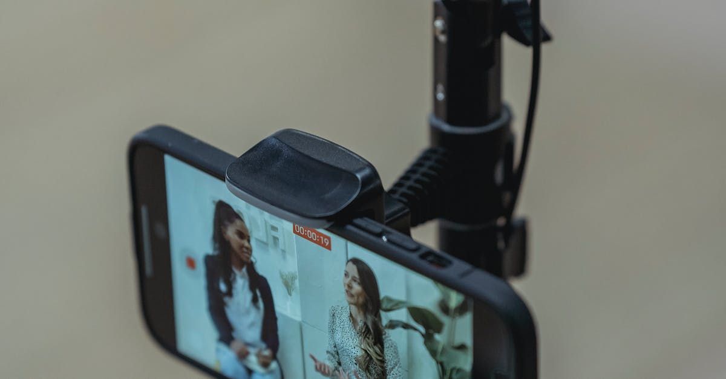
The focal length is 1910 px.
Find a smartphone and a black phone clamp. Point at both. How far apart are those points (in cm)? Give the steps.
Smartphone: pixel (305, 286), depth ≈ 62.5 cm
Black phone clamp: pixel (306, 180), depth ≈ 59.9 cm
Difference across the image ≈ 3.5 cm
Depth difference = 62.5 - 59.9 = 2.6 cm
Distance = √(difference across the image² + depth difference²) = √(3.5² + 2.6²) = 4.4 cm
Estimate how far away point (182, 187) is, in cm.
66.0
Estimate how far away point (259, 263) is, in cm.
63.6
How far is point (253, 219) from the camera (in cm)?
63.1
